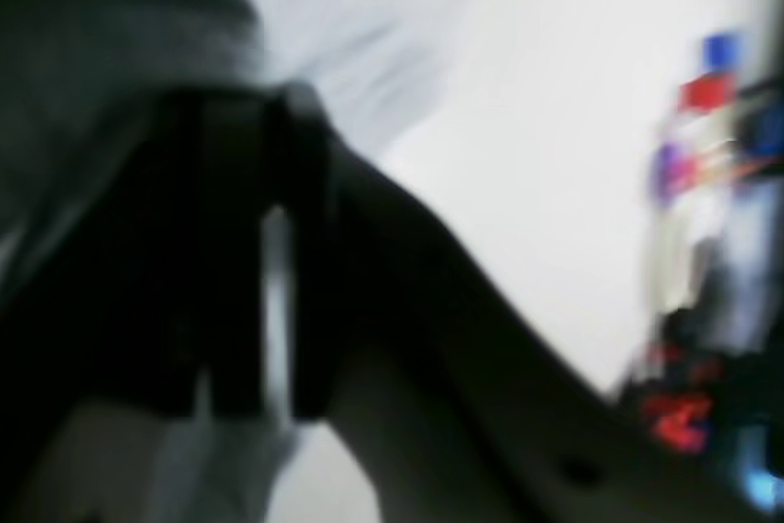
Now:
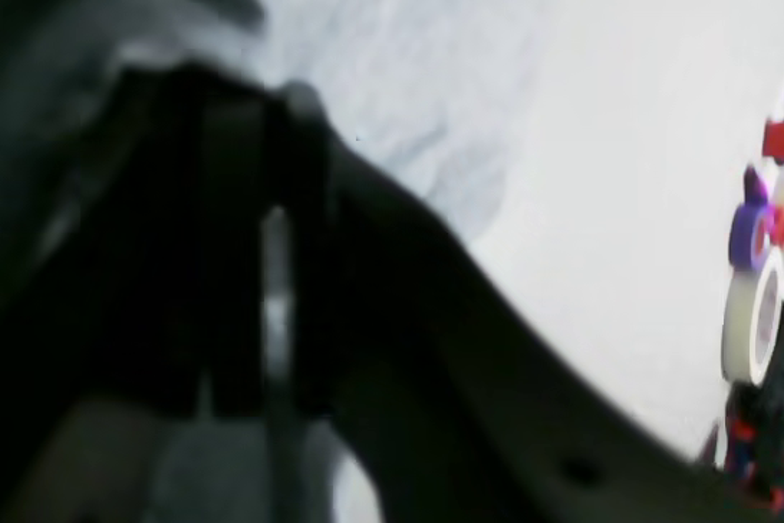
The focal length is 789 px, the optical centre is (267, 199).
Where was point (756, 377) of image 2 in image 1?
[672, 306]
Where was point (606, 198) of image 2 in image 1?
[527, 123]
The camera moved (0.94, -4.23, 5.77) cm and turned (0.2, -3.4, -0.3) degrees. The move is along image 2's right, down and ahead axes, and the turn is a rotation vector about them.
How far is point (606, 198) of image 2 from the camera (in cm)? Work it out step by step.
Match in image 1: (527, 123)
Lens distortion: small
Corrected for the turn = (527, 123) rotated by (-0.2, 3.4, 0.3) degrees = (580, 126)
Parallax in y = 126 - 198 = -72 px
Pixels from centre = 126 - 199 = -73 px
Depth = (focal length * move down - pixels from centre * move ahead) / parallax = (789 * (-4.23) - (-73) * 5.77) / (-72) = (-3337.47 - (-421.21)) / (-72) = -2916.26 / (-72) = 40.5 cm
